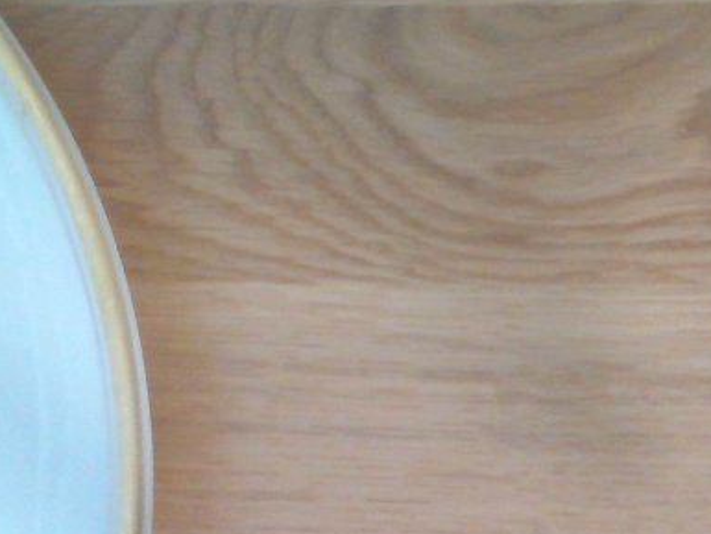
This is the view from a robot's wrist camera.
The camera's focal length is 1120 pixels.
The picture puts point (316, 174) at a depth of 19.9 cm.
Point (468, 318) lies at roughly 19.6 cm from the camera.
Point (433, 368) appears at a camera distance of 19.6 cm.
